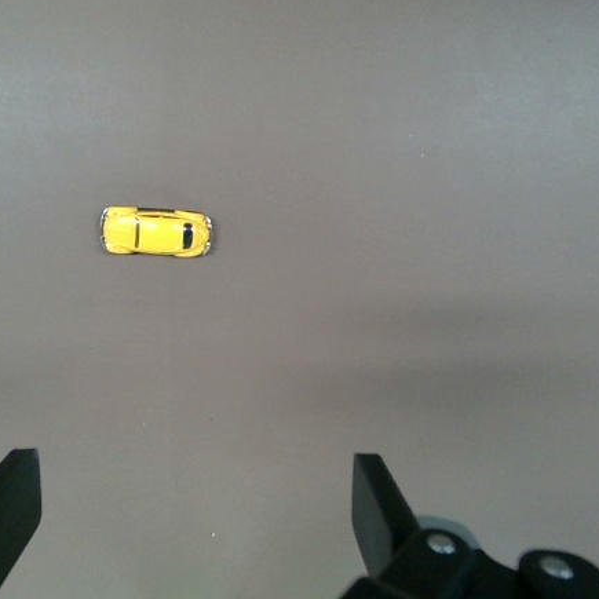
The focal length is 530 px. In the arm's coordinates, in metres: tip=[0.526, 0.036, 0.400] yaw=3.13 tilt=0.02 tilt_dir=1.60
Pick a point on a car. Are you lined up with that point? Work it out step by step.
Car: pixel (157, 230)
Spot straight below the gripper: (221, 274)
Error right in the picture ≈ -0.061 m
Error up in the picture ≈ 0.050 m
Picture right, in the arm's axes = (cos(yaw), sin(yaw)) = (cos(3.13), sin(3.13)) = (-1.000, 0.012)
Picture up, in the arm's axes = (-sin(yaw), cos(yaw)) = (-0.012, -1.000)
Move = error right × picture right + error up × picture up = -0.061 × (-1.000, 0.012) + 0.050 × (-0.012, -1.000) = (0.060, -0.051) m
New position = tip + move = (0.526, 0.036) + (0.060, -0.051) = (0.586, -0.015) m
Distance to move = √(0.060² + (-0.051)²) = 0.079 m
Lined up (within 0.02 m)? 0.079 ≥ 0.02, so no
